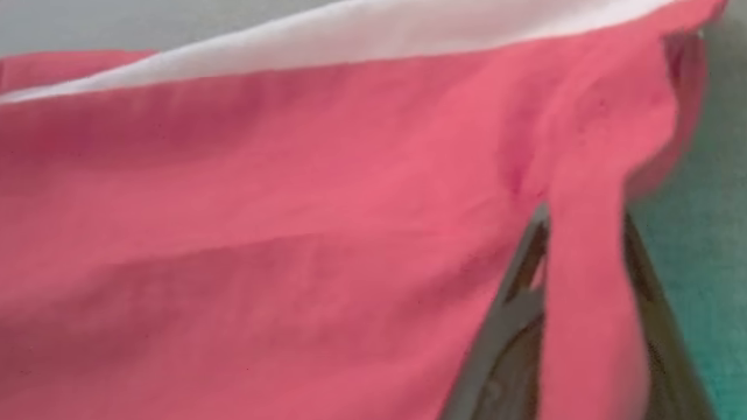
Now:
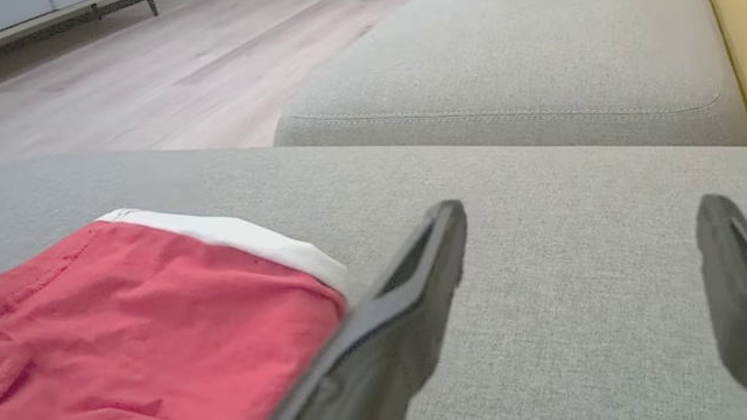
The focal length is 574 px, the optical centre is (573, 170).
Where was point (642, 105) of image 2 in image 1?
out of view
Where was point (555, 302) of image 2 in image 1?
hidden
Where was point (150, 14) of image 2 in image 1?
out of view
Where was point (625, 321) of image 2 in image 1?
hidden
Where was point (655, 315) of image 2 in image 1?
hidden
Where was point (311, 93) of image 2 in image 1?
out of view
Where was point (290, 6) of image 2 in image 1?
out of view
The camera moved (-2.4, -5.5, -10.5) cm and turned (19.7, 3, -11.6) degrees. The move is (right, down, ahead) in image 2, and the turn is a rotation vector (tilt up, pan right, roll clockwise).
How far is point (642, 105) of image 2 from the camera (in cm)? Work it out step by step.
In image 1: out of view, so can't triangulate
Depth by eye ≈ 61.3 cm
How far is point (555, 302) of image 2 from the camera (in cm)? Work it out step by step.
In image 1: hidden, so can't triangulate
Depth by eye ≈ 29.4 cm
